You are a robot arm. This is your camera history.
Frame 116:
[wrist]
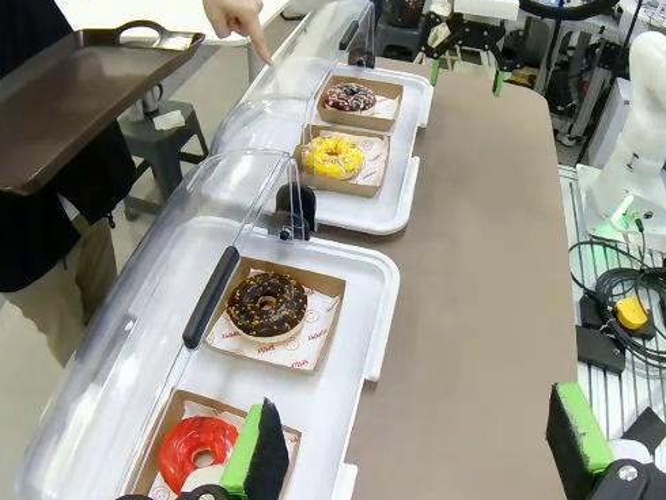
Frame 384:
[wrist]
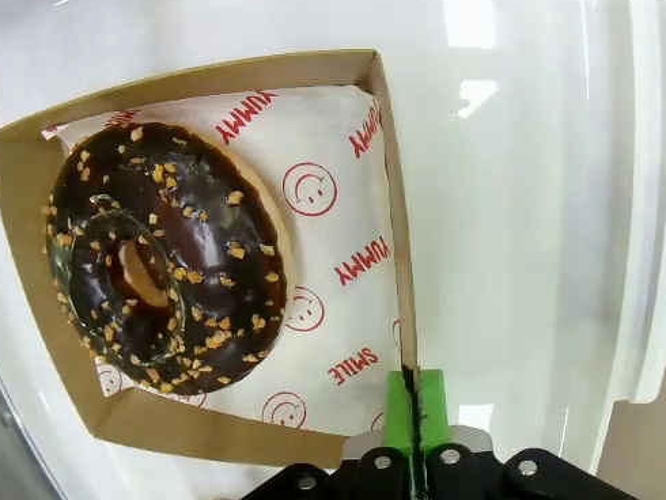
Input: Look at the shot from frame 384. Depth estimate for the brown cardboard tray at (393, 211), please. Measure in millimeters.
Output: Approximately 142mm.
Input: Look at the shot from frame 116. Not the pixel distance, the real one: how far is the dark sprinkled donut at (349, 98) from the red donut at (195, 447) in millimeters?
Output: The distance is about 640mm.
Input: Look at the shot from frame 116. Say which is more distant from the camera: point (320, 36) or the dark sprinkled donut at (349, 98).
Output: The dark sprinkled donut at (349, 98).
